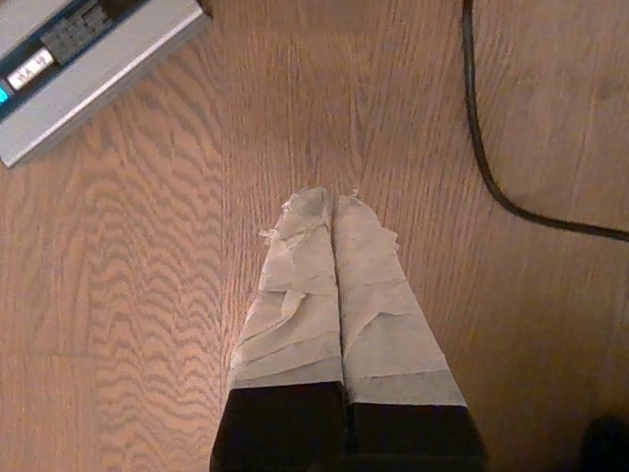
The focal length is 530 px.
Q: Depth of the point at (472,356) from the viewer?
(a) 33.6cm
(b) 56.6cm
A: b
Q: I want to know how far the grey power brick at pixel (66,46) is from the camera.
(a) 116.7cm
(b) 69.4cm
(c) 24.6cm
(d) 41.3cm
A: d
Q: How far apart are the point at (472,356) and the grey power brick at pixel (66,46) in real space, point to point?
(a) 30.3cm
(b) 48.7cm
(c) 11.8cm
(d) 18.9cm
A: b
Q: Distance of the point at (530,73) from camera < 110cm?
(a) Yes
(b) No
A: a
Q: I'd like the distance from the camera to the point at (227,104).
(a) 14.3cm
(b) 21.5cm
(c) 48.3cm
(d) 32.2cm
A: c
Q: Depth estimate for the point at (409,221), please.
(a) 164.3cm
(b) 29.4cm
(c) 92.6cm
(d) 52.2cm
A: d
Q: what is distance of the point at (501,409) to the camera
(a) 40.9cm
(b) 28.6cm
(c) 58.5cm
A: c
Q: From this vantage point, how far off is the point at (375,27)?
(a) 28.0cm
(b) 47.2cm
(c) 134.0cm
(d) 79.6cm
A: b
